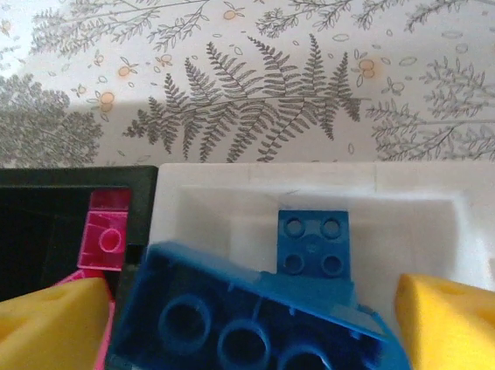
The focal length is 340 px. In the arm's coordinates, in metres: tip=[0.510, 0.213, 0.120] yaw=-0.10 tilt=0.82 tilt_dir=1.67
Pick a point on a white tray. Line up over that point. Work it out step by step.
White tray: pixel (437, 216)
Going straight down, the gripper lands at: (289, 293)
Error right in the image ≈ 0.064 m
Error up in the image ≈ 0.025 m
Image right, in the arm's axes = (cos(yaw), sin(yaw)) = (cos(-0.10), sin(-0.10)) = (0.995, -0.100)
Image up, in the arm's axes = (-sin(yaw), cos(yaw)) = (0.100, 0.995)
Move = error right × image right + error up × image up = 0.064 × (0.995, -0.100) + 0.025 × (0.100, 0.995) = (0.066, 0.018) m
New position = tip + move = (0.510, 0.213) + (0.066, 0.018) = (0.576, 0.231) m
Length of the move = √(0.066² + 0.018²) = 0.068 m
Already lined up (within 0.02 m)? 0.068 ≥ 0.02, so no
